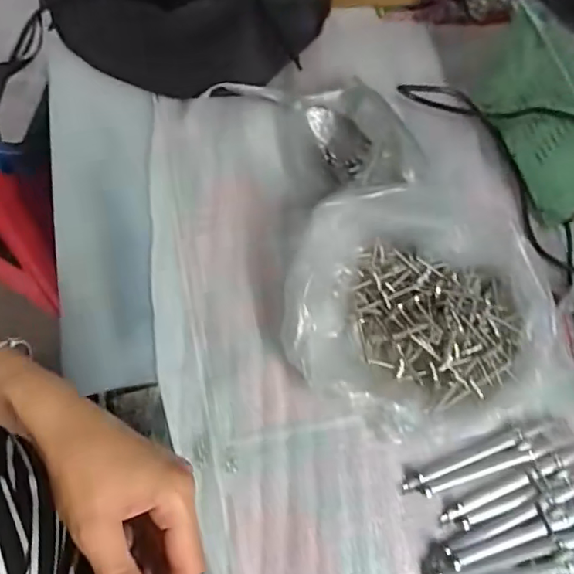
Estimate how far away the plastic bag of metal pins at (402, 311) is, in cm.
38.3
